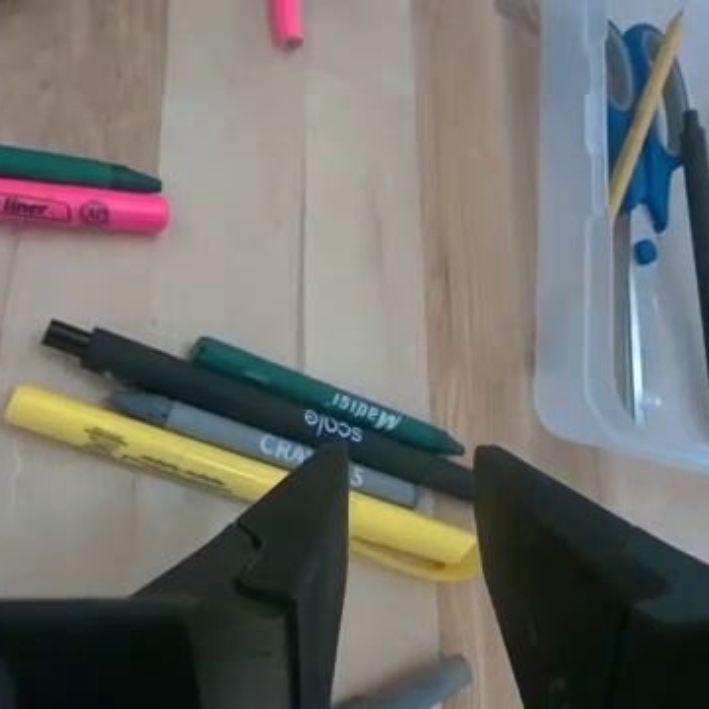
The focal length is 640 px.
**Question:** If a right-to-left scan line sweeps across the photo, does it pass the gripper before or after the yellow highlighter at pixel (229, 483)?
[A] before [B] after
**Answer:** [A]

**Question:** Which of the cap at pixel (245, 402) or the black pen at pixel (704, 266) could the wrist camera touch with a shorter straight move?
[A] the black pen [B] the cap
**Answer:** [B]

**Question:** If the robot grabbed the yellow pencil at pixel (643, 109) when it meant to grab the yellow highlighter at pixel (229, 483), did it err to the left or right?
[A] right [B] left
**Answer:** [A]

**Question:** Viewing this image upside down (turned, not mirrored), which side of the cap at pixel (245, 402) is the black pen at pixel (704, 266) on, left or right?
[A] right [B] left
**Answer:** [B]

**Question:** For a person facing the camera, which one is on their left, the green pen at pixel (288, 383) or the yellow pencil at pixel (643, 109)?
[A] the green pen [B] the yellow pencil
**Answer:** [B]

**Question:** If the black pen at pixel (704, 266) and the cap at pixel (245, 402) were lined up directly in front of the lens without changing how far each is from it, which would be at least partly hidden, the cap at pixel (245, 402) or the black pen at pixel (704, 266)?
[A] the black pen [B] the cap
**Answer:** [A]

